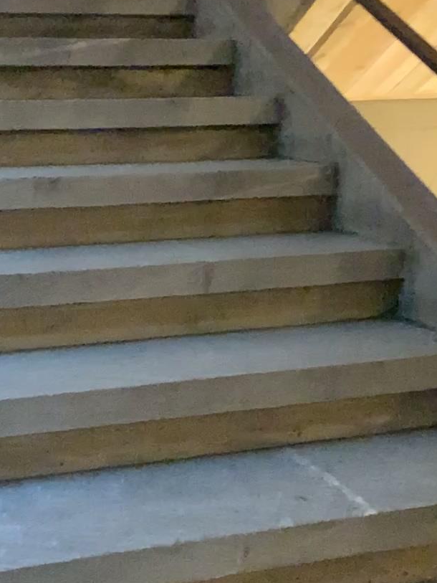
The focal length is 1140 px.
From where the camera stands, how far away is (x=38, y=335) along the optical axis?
84.7 inches

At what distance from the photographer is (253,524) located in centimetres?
167

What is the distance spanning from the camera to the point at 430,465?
6.36ft

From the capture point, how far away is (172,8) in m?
3.34

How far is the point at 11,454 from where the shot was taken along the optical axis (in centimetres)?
186

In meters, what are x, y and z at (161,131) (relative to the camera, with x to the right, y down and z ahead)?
(-0.14, -0.40, 2.89)

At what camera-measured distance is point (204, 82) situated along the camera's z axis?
9.99ft

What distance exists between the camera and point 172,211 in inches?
101

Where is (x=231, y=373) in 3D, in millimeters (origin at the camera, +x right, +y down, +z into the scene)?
(22, 143, 1980)

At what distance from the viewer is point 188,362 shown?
6.64 feet

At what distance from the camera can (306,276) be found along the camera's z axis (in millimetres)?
2317

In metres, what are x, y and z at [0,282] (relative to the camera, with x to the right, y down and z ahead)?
(-0.41, -0.02, 2.16)

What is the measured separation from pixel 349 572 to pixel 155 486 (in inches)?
13.4
